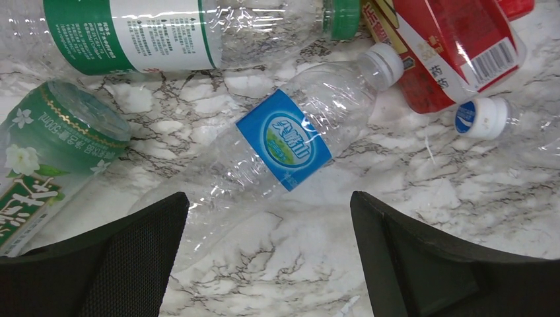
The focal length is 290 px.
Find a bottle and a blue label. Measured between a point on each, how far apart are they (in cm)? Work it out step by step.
Bottle: pixel (304, 125), depth ≈ 18.0 cm
Blue label: pixel (280, 135), depth ≈ 18.0 cm
Difference across the image ≈ 1.6 cm
Depth difference = 18.0 - 18.0 = 0.0 cm
Straight-line distance = √(difference across the image² + depth difference²) = √(1.6² + 0.0²) = 1.6 cm
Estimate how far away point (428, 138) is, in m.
0.244
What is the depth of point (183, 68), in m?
0.196
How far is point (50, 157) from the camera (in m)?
0.175
